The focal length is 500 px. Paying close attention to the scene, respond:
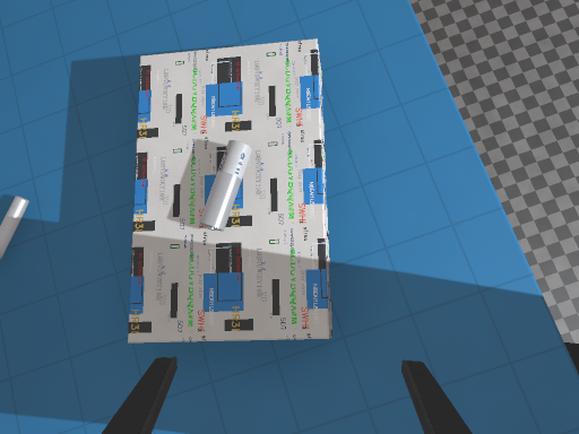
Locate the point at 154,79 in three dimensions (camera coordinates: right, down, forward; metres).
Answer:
(-0.084, -0.085, 0.308)

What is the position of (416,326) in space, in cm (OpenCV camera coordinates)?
(7.5, 6.4, 29.1)

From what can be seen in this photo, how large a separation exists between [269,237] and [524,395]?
0.546ft

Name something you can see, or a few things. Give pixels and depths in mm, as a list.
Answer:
- box (268, 211): 280 mm
- battery (225, 185): 272 mm

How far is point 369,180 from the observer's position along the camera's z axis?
0.313 metres

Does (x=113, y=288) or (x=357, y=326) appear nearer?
(x=357, y=326)

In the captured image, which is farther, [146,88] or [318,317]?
[146,88]

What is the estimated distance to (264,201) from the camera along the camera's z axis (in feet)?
0.925

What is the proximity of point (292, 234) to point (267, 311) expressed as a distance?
0.145 ft

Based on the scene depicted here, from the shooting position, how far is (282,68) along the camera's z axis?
0.977 ft

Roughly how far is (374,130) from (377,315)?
0.385 ft

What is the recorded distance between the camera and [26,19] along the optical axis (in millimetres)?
375

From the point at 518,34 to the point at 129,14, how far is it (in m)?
1.091

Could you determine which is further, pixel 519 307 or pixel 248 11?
pixel 248 11

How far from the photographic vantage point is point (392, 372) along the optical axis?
0.288 meters

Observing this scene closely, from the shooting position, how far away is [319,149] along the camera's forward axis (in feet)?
0.932

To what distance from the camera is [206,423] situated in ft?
0.971

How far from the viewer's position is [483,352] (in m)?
0.283
